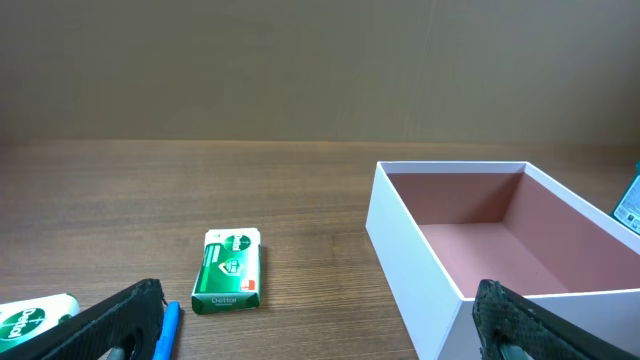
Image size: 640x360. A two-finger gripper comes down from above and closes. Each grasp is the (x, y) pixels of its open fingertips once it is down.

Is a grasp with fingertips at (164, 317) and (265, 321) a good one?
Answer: No

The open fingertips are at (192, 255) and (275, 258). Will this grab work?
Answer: Yes

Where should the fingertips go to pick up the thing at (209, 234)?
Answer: [[194, 274], [271, 270]]

